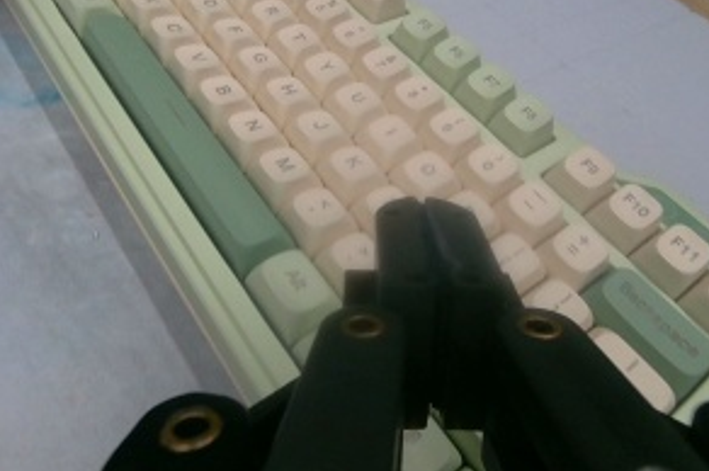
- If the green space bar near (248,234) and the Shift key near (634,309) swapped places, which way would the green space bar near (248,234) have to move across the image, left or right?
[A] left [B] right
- B
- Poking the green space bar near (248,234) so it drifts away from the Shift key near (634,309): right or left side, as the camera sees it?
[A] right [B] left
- A
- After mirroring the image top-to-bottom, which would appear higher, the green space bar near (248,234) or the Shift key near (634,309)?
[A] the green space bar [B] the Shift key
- B
